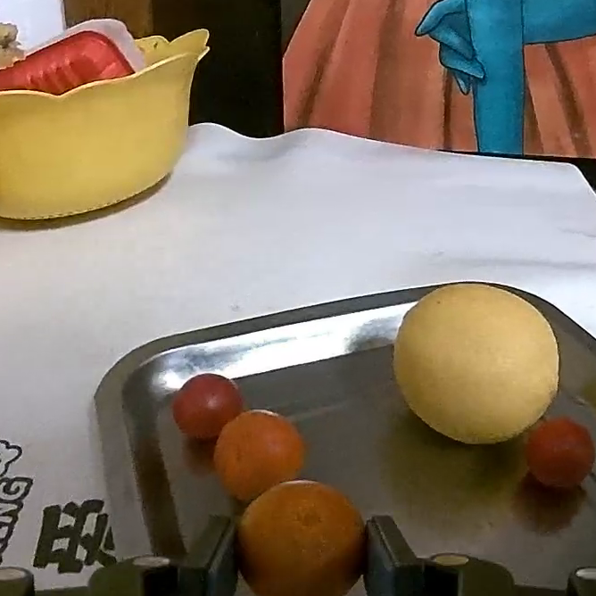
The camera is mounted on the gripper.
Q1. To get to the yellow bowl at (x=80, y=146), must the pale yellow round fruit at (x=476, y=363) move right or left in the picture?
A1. left

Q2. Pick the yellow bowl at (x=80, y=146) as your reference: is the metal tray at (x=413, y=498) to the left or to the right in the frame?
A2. right

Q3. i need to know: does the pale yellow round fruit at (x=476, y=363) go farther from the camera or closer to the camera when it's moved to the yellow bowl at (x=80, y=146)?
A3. farther

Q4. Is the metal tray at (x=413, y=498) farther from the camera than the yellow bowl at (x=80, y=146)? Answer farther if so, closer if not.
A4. closer

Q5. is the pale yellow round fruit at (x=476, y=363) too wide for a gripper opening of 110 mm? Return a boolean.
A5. false

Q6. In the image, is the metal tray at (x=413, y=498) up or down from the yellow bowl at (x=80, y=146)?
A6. down

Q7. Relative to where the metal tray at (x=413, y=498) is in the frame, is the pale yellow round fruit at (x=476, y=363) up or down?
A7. up

